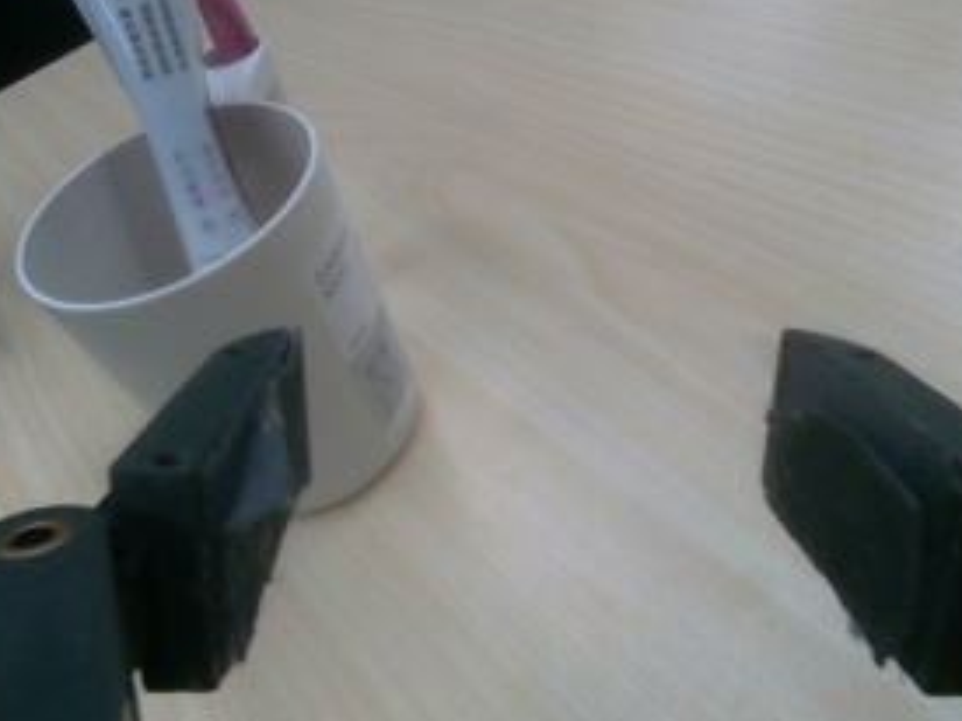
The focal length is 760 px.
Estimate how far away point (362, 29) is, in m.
0.45
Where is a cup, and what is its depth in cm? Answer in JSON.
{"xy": [152, 316], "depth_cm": 16.0}
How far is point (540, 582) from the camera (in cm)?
20.0
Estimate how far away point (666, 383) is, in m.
0.23
